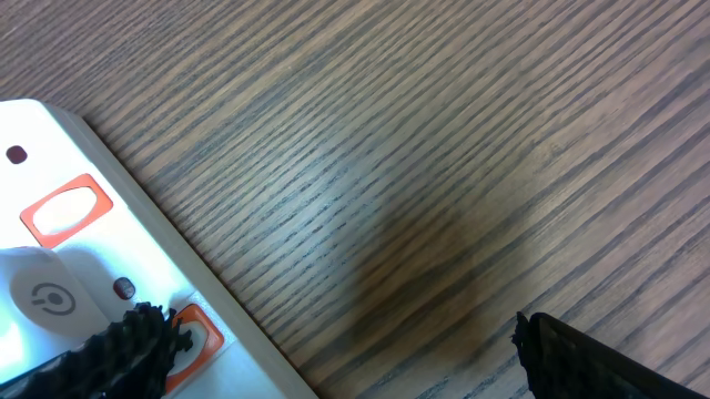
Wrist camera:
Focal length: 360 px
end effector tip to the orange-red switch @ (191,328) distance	5 centimetres
